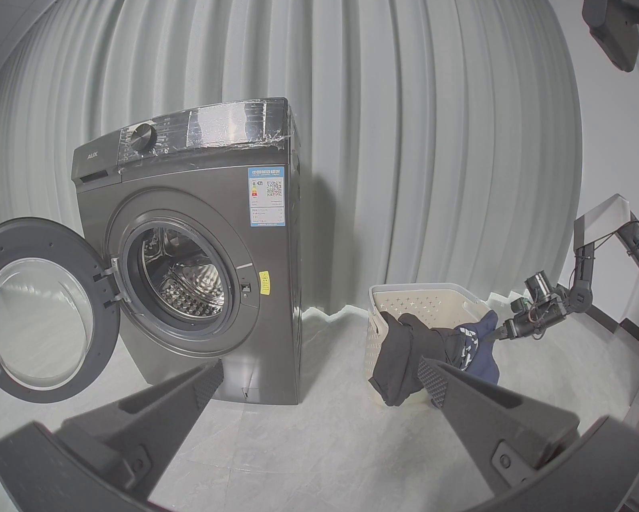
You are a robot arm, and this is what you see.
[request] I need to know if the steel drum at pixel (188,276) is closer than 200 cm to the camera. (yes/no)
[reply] yes
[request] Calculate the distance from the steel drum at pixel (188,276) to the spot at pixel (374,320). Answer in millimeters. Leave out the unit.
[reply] 703
